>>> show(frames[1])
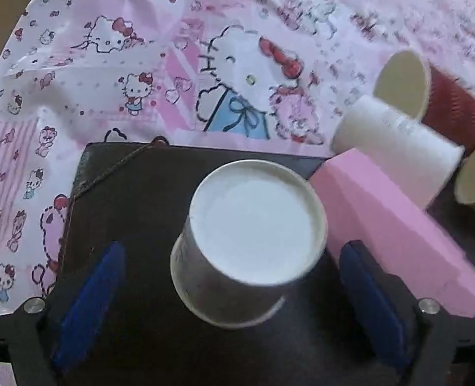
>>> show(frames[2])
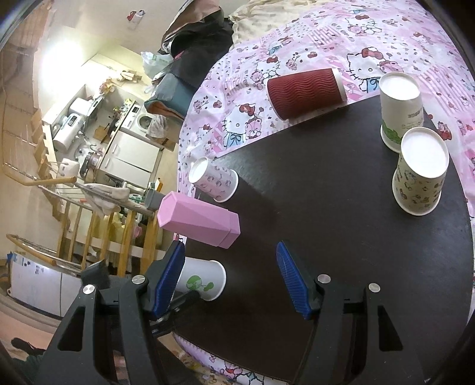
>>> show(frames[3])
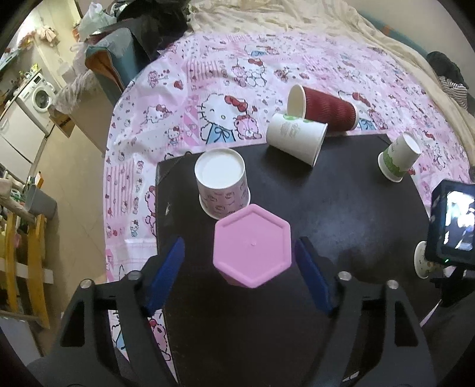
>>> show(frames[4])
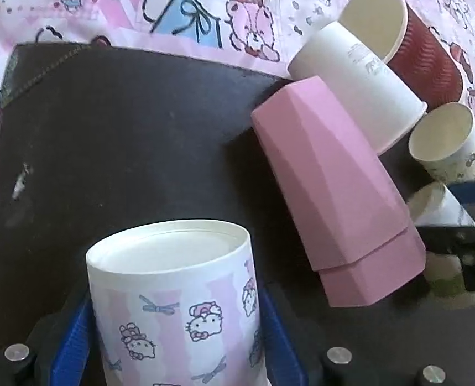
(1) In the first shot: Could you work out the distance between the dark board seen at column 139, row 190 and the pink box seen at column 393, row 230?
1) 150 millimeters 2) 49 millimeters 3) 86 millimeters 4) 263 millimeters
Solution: 1) 150 millimeters
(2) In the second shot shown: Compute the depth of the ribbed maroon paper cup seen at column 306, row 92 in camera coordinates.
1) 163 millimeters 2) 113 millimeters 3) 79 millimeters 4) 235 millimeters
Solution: 4) 235 millimeters
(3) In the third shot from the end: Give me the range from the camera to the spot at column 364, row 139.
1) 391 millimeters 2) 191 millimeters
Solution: 2) 191 millimeters
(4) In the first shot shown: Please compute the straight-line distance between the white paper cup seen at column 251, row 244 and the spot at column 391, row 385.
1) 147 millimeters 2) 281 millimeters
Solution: 1) 147 millimeters
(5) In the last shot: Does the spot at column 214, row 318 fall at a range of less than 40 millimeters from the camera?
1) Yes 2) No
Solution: 2) No
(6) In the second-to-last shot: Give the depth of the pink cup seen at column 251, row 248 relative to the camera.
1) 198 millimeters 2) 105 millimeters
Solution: 2) 105 millimeters
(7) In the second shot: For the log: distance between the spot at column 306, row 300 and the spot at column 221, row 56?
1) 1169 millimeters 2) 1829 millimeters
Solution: 1) 1169 millimeters
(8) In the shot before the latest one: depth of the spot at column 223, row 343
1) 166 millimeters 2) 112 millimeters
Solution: 1) 166 millimeters
